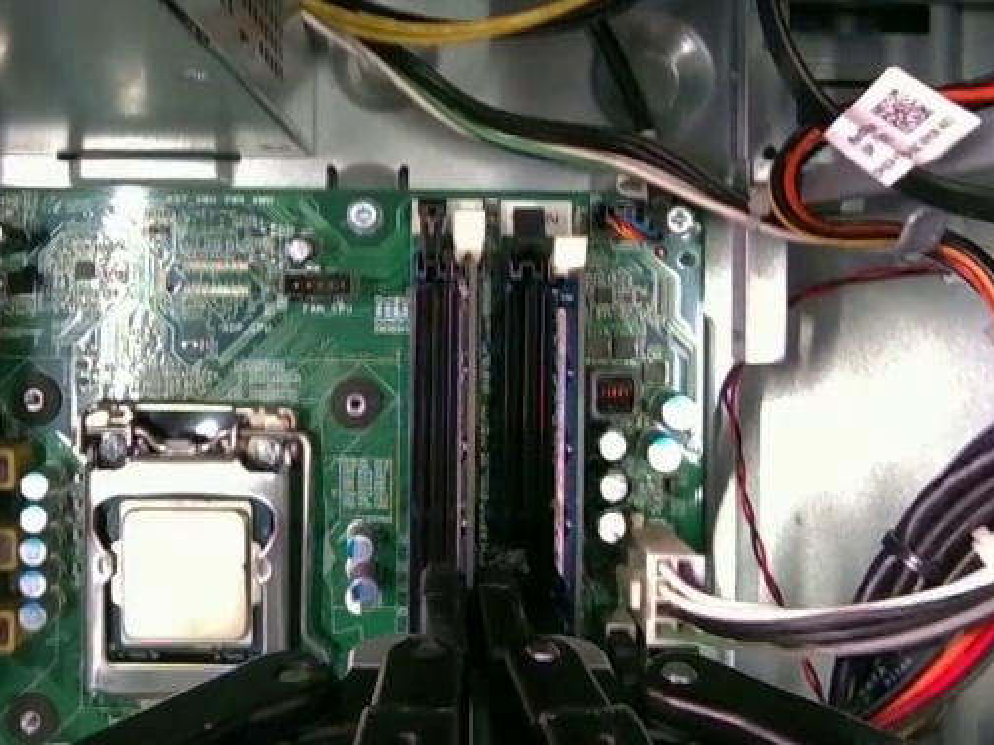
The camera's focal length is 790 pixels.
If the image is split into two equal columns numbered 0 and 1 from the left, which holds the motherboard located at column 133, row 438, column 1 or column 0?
Column 0.

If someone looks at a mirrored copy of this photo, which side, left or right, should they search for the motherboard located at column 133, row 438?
Right.

